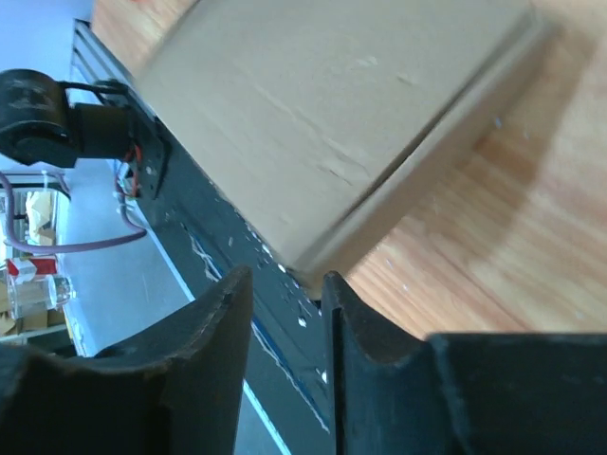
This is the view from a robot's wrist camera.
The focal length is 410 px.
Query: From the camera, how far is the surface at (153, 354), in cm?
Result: About 7.0 cm from the camera.
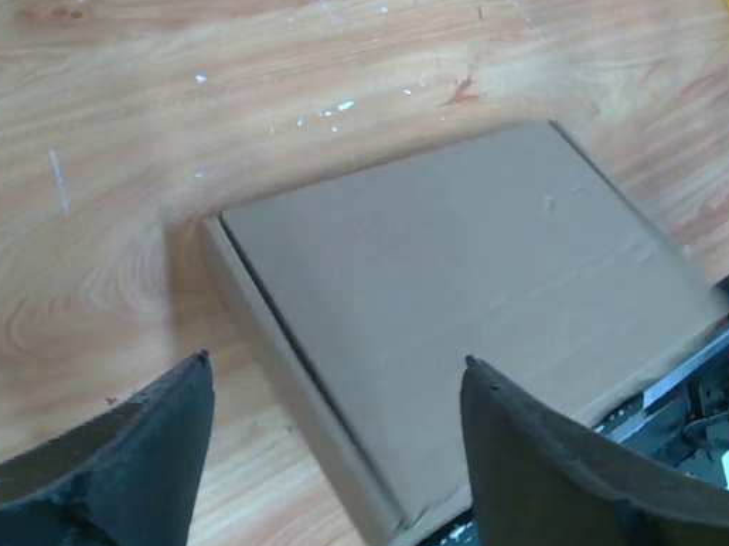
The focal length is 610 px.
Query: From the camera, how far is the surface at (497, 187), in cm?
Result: About 30.3 cm from the camera.
